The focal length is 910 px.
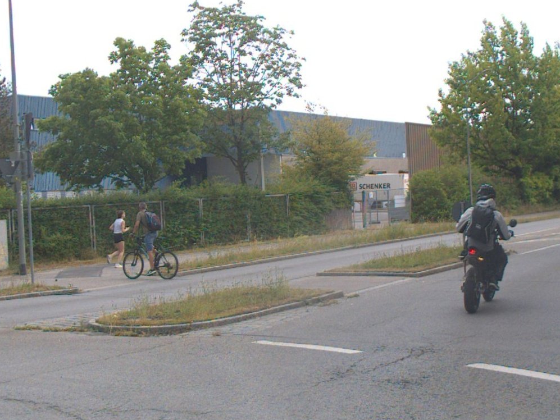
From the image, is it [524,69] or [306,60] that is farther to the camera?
[524,69]

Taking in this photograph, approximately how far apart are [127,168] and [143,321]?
67.5 ft

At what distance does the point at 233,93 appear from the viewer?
3533 centimetres

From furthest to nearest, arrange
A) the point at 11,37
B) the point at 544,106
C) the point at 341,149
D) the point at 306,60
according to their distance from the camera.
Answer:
the point at 544,106
the point at 341,149
the point at 306,60
the point at 11,37

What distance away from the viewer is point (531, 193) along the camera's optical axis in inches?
2256

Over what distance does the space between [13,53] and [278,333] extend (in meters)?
14.8

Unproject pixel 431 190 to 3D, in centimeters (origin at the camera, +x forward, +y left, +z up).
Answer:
(4778, -784, 101)

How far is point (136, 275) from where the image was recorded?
22415mm

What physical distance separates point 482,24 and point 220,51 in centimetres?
2507

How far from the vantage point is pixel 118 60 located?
109 feet

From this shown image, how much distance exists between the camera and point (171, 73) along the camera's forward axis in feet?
108

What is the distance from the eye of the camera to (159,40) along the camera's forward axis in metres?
33.1

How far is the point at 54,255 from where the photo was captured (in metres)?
28.7

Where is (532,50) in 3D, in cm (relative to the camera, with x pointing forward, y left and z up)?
(5701, -1553, 938)

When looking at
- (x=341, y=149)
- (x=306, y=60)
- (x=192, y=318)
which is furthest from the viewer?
(x=341, y=149)

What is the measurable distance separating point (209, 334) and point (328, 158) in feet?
96.0

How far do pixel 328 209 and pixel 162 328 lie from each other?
28.2 m

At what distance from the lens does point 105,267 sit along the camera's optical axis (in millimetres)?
25166

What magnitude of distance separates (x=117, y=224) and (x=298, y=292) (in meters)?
10.5

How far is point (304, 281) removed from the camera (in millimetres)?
18948

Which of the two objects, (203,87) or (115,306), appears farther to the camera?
(203,87)

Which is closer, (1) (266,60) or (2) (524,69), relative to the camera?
(1) (266,60)

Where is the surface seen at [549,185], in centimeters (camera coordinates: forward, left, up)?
(6024, -1747, 156)
